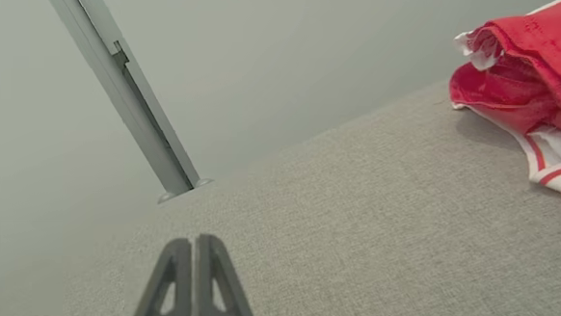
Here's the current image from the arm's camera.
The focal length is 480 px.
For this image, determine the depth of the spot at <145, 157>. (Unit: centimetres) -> roughly 80.2 centimetres
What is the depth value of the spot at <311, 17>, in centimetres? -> roughly 73.9 centimetres
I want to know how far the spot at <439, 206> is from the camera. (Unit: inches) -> roughly 11.8 inches
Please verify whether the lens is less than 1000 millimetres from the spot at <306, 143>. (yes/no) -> yes
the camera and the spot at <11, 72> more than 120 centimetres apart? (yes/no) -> no
